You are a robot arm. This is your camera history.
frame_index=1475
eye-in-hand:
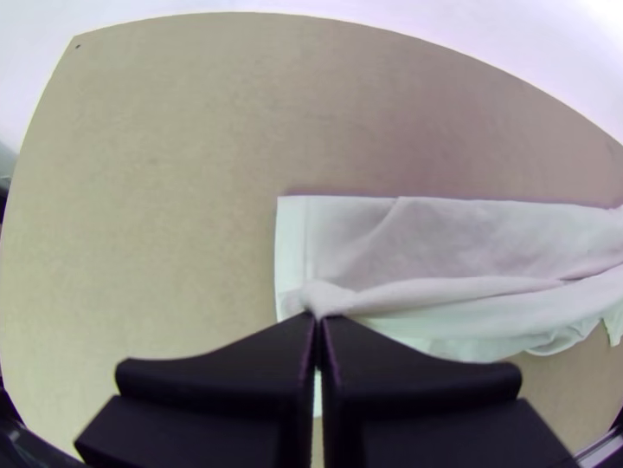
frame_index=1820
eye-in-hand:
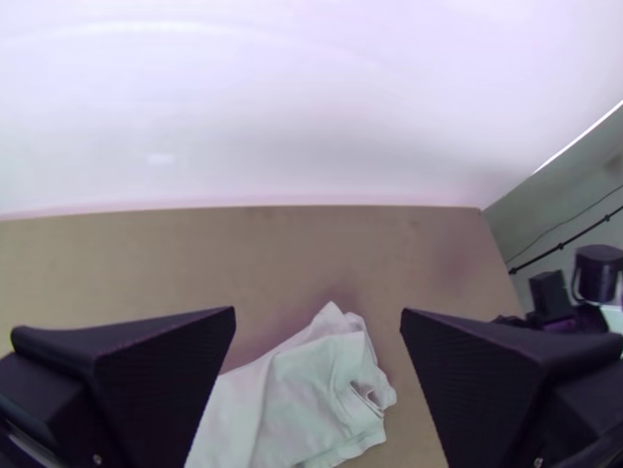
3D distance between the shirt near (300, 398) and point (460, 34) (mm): 468
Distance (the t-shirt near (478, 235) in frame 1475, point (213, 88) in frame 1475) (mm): 267
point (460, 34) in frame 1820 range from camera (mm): 253
